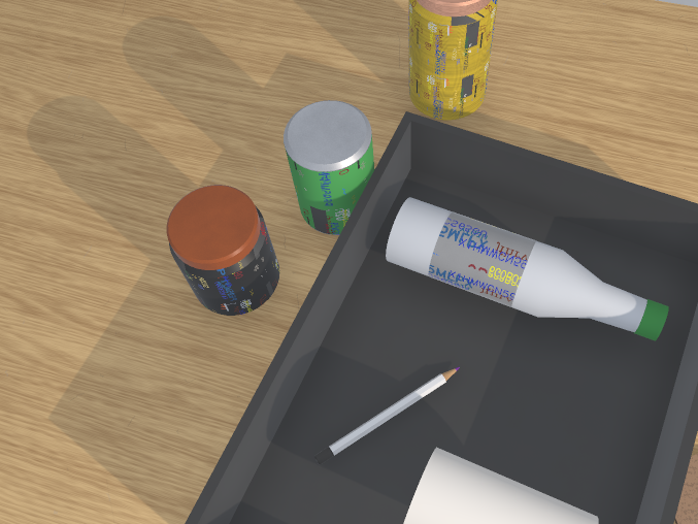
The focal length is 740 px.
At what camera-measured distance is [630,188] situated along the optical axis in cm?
60.9

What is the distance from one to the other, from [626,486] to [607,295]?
14.9 cm

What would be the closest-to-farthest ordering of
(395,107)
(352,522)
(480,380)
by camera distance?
(352,522), (480,380), (395,107)

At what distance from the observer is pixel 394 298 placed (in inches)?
25.85

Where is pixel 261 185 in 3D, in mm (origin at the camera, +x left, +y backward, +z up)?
(86, -729, 75)

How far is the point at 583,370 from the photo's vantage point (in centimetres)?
61.2

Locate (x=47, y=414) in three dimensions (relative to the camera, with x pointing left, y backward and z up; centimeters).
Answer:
(25.6, -63.3, -13.0)

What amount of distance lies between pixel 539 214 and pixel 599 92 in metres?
0.164

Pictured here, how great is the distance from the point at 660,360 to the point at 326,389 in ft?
0.918

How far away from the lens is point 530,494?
1.566 ft

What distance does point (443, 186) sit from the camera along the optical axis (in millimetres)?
709

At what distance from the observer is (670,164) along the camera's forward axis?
70.6cm

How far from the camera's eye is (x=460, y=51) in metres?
0.660

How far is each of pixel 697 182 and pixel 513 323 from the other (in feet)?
0.766

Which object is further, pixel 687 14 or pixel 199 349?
pixel 687 14

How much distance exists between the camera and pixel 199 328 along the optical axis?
66.0 centimetres

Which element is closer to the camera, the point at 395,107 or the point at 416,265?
the point at 416,265

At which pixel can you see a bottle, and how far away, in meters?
(512, 269), 0.598 meters

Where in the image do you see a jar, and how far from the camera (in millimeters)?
[223, 250], 581 millimeters
